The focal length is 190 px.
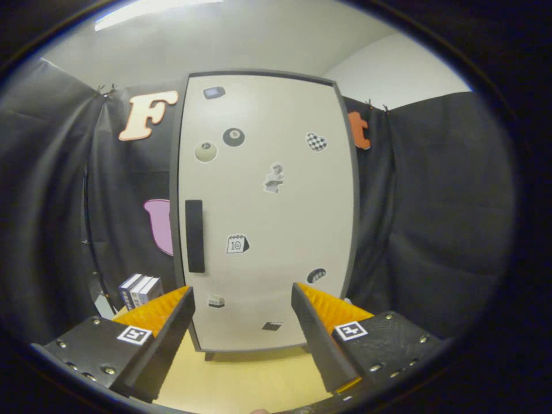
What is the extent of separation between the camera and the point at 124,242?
2.244 feet

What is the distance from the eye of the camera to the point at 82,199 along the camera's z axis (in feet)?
1.72

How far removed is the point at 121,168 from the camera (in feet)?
2.22

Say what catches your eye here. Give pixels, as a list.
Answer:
- boxes (140, 290)

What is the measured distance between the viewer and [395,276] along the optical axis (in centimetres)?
102.8

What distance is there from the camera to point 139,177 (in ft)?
2.35

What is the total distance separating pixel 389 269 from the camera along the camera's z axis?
1095 mm

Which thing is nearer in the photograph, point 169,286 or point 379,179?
point 169,286

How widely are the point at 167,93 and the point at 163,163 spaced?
494 mm

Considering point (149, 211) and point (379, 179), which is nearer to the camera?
point (149, 211)

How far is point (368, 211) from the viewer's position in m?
1.15

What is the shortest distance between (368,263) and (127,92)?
204.2cm

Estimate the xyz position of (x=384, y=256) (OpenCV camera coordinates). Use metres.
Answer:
(0.807, 0.393, 1.166)

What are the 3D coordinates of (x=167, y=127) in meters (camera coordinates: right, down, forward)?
(-0.522, -0.472, 0.749)

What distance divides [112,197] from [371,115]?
5.772ft

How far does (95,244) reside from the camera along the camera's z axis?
0.59m

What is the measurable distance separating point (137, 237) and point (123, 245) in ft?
0.33
